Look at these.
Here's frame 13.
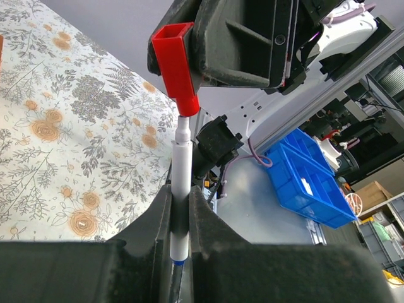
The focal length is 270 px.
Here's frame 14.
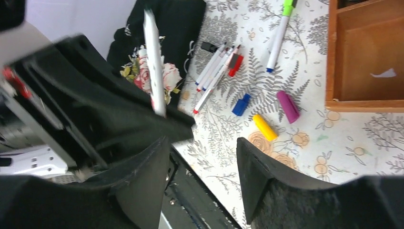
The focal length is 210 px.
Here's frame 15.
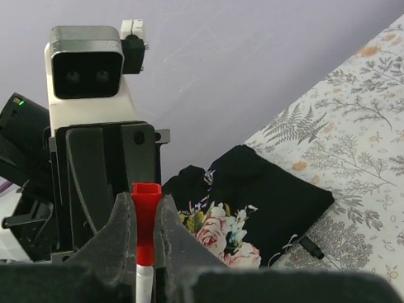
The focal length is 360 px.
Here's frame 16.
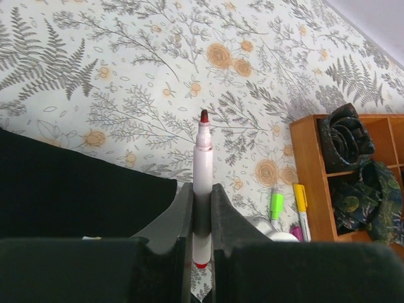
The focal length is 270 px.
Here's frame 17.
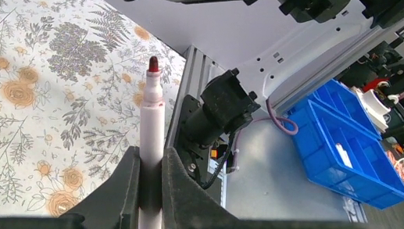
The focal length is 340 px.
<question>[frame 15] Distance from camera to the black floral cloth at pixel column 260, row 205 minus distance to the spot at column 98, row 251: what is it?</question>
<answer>0.445 meters</answer>
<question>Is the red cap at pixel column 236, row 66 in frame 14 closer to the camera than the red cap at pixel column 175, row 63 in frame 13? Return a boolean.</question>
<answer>False</answer>
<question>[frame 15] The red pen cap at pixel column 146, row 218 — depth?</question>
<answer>0.112 meters</answer>
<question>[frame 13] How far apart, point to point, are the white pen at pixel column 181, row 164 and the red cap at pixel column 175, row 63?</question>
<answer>0.043 meters</answer>
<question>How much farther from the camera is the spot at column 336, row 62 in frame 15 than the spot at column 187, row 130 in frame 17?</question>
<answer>0.174 meters</answer>
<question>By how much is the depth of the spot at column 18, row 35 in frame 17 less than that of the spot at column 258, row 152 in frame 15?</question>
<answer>0.172 meters</answer>
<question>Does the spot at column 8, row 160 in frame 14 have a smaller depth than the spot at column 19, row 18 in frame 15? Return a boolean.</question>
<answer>True</answer>
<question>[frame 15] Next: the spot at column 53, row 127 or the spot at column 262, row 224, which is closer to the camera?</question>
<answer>The spot at column 53, row 127</answer>
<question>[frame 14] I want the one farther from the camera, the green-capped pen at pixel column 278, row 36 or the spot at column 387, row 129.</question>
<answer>The green-capped pen at pixel column 278, row 36</answer>
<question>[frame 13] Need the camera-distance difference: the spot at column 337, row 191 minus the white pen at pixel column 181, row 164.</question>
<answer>0.904 meters</answer>
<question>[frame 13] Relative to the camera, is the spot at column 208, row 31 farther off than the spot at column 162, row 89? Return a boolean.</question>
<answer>False</answer>
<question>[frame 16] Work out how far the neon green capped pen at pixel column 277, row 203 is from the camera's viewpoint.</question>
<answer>0.373 meters</answer>
